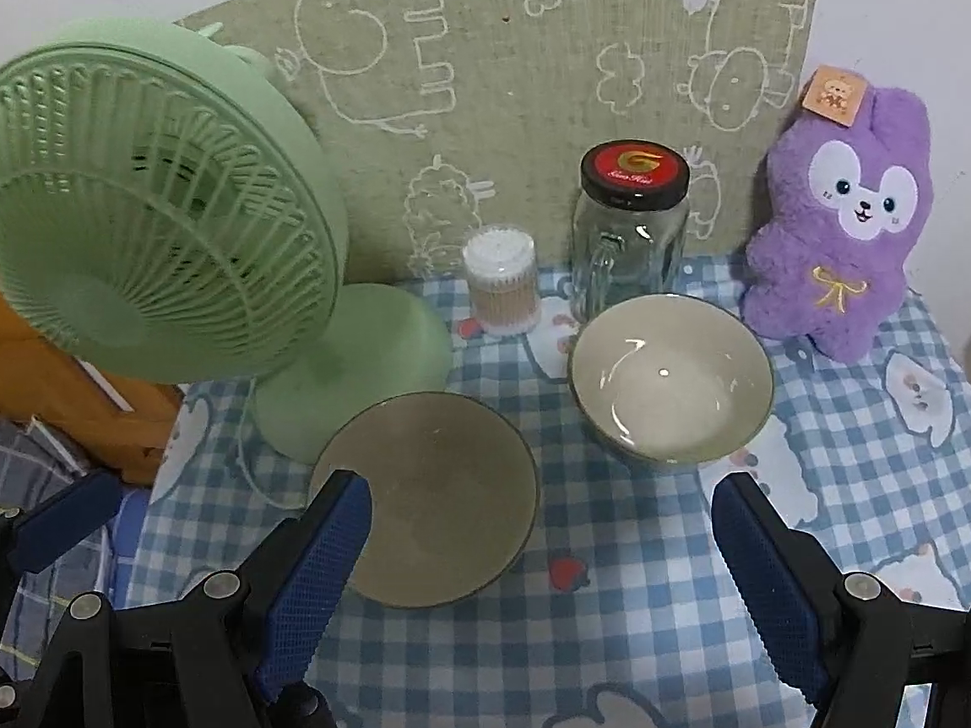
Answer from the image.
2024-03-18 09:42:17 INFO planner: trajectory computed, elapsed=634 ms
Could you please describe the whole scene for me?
A table with a blue and white checked cloth holds two bowls, a green fan, a container of cotton swabs or toothpicks, a glass jar with a dark and red lid, and a purple plush toy. Behind them hangs a greenish-beige fabric with white line drawings. Dark gripper fingers with blue pads reach in from the bottom of the view.
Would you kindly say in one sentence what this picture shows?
It shows a robot gripper's view of a checked tabletop with bowls, a fan, a glass jar, a small clear container and a plush toy.
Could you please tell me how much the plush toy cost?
I can't tell its price from the photo.
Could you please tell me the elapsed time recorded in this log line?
634 ms
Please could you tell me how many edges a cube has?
A cube has 12 edges.
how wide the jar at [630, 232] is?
Just about 75 mm.
